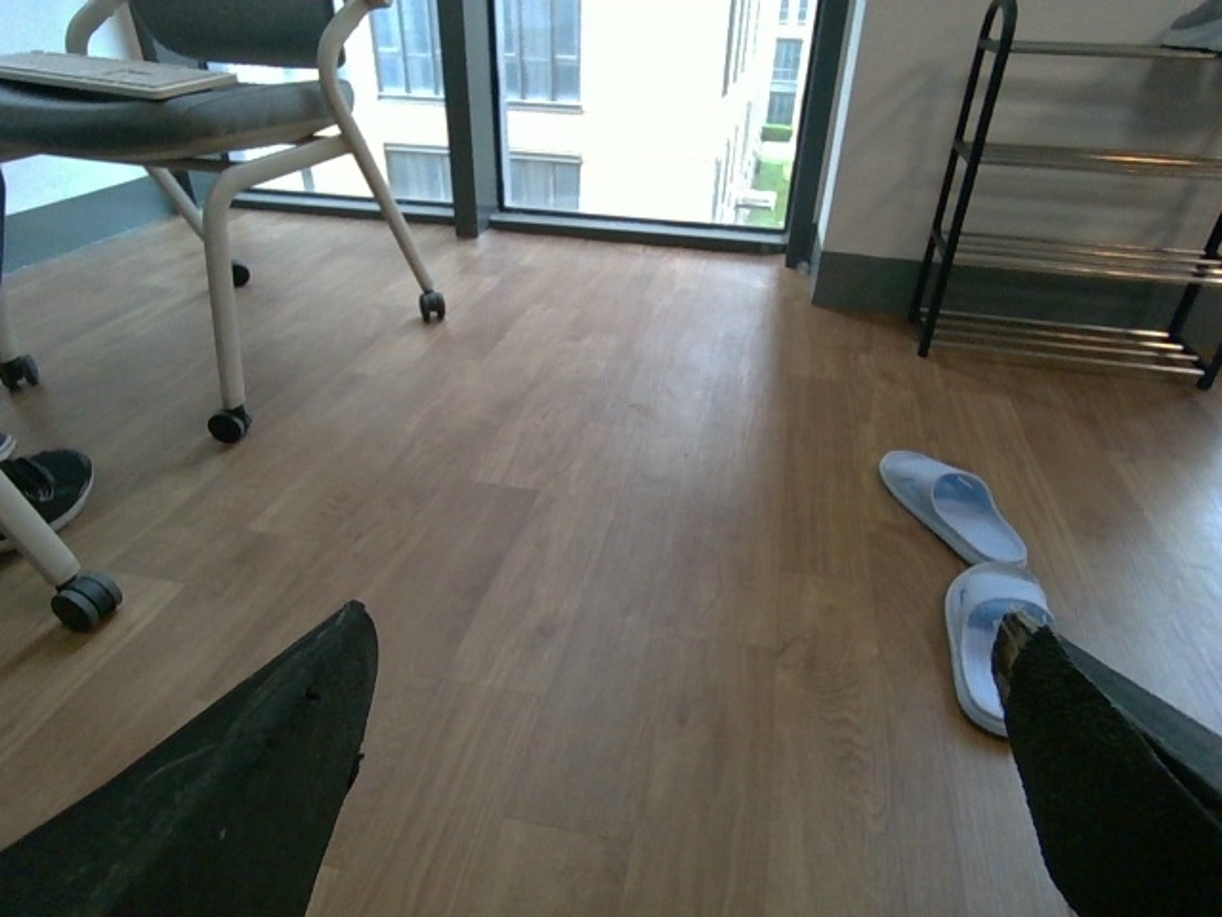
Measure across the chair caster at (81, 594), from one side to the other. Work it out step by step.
Actual span ≈ 5.4 cm
Opposite edges: (69, 580), (102, 620)
Span in the image = √((102 - 69)² + (620 - 580)²) = 52 px
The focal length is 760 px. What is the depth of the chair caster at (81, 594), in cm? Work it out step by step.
Distance from the camera = focal length × actual span / span in the image = 760 × 5.4 / 52 = 78.9 cm
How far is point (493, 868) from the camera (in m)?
0.592
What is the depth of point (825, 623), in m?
0.819
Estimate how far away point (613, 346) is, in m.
1.435
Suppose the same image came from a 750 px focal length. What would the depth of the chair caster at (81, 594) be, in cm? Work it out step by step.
Distance from the camera = focal length × actual span / span in the image = 750 × 5.4 / 52 = 77.9 cm
